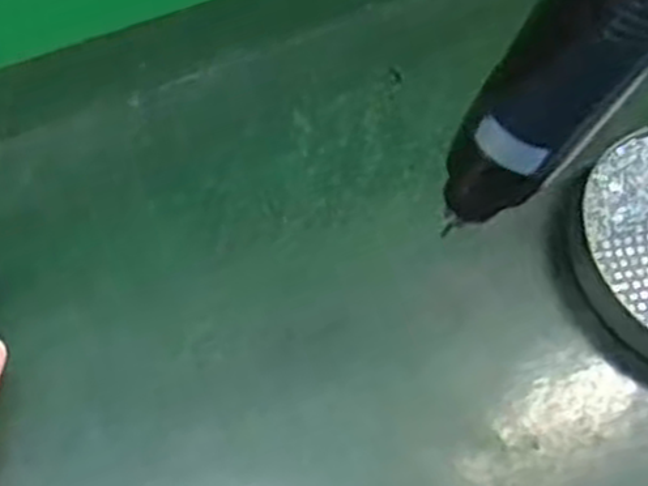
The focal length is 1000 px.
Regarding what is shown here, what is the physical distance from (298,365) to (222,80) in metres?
0.14

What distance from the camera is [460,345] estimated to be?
42.9 cm

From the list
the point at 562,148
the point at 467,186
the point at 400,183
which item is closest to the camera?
the point at 562,148

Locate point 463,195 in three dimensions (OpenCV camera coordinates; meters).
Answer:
(0.045, -0.017, 0.348)

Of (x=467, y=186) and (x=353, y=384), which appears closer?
(x=467, y=186)

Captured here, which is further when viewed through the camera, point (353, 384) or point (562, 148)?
point (353, 384)

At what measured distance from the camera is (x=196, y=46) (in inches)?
18.22

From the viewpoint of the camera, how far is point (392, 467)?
1.303ft

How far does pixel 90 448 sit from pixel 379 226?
0.16 meters

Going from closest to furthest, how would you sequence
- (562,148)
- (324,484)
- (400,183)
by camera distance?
(562,148), (324,484), (400,183)

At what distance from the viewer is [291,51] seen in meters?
0.47

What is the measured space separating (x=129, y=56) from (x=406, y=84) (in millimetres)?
131

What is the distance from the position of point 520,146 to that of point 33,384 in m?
0.20

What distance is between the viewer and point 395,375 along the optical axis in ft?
1.37

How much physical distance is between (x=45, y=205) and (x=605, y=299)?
235mm

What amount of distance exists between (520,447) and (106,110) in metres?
0.22

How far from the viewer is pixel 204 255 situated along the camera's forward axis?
0.42 meters

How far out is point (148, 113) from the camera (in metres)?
0.44

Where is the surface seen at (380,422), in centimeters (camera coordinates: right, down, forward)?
(2.0, 7.0, 40.5)

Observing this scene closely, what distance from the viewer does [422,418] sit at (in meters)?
0.41

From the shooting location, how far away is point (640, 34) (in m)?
0.25

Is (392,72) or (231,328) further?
(392,72)

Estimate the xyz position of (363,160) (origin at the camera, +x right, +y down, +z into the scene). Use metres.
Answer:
(0.016, -0.038, 0.457)
